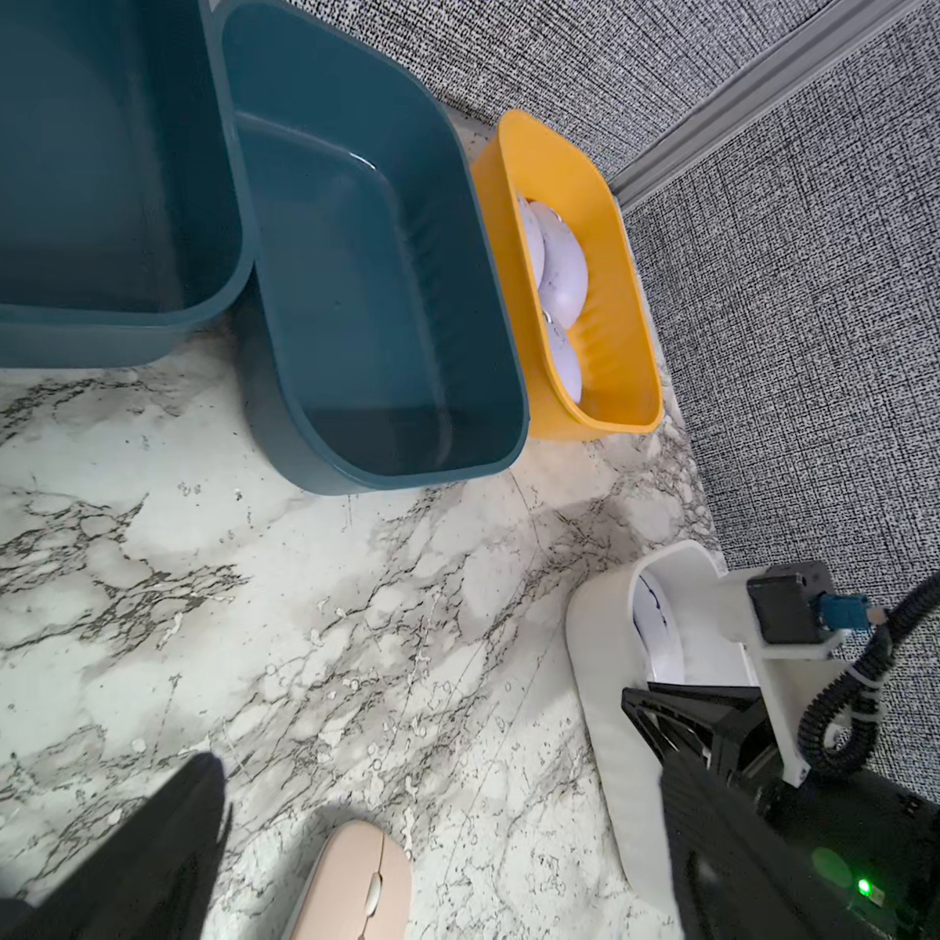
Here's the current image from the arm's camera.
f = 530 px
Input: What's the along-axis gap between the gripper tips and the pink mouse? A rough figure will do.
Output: 7 cm
